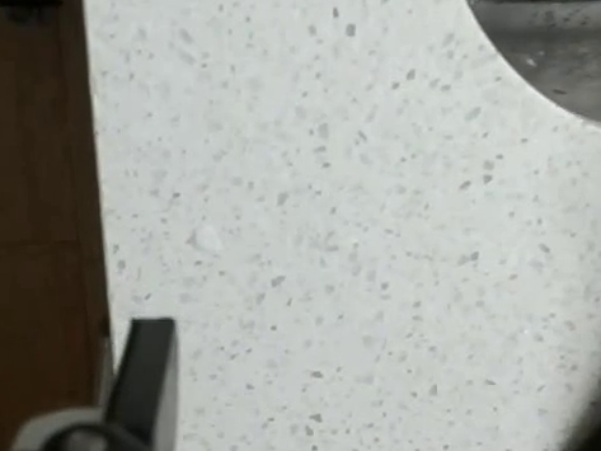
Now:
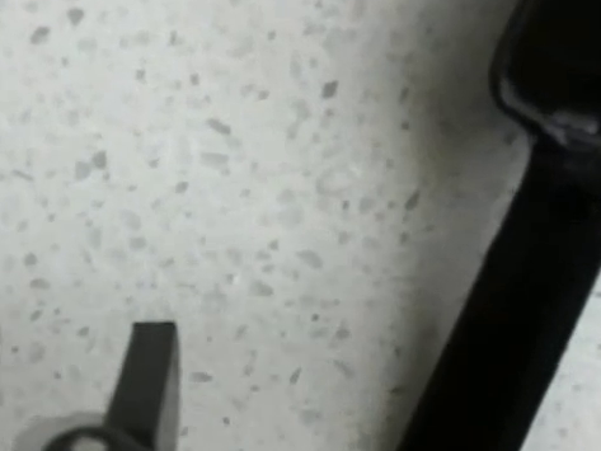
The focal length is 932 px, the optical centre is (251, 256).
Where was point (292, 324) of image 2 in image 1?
[548, 359]
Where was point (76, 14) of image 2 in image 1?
[488, 178]
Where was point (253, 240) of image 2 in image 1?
[542, 311]
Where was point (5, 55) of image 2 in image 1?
[442, 192]
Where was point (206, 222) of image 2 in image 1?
[520, 298]
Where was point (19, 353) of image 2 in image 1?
[392, 356]
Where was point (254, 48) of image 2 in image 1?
[576, 210]
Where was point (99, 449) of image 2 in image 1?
on the gripper
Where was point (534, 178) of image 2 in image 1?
out of view
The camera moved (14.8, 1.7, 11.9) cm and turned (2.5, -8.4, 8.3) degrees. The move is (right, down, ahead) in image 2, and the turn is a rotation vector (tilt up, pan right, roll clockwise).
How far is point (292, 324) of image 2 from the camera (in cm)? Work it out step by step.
Same point in image 1: (548, 359)
Lens distortion: small
Without the rotation = (548, 359) rotated by (-2.5, 8.4, -8.3) degrees = (725, 351)
Shift in x = 725 - 292 = 433 px
Pixels from centre = 725 - 251 = 474 px
Depth = (focal length × move right - pixels from centre × move ahead) / shift = (932 × 14.8 - 474 × 11.9) / 433 = (13793.6 - 5640.6) / 433 = 8153 / 433 = 18.8 cm
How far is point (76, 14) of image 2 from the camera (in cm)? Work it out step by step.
Same point in image 1: (488, 178)
Lens distortion: small
Without the rotation = (488, 178) rotated by (-2.5, 8.4, -8.3) degrees = (627, 171)
Shift in x = 627 - 76 = 551 px
Pixels from centre = 627 - 251 = 376 px
Depth = (focal length × move right - pixels from centre × move ahead) / shift = (932 × 14.8 - 376 × 11.9) / 551 = (13793.6 - 4474.4) / 551 = 9319.2 / 551 = 16.9 cm
